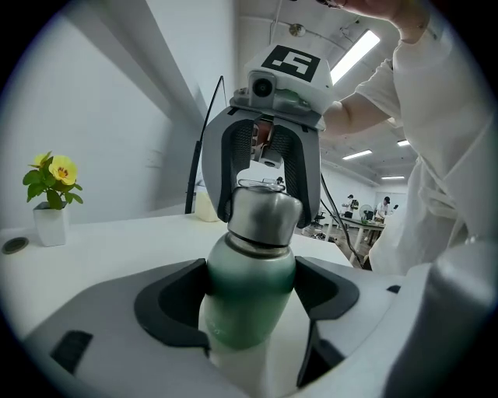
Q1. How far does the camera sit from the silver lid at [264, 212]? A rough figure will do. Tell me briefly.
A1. The silver lid at [264, 212] sits about 75 millimeters away.

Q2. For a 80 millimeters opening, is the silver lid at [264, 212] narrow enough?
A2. Yes

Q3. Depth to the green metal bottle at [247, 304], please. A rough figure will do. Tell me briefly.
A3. Maybe 70 millimeters.

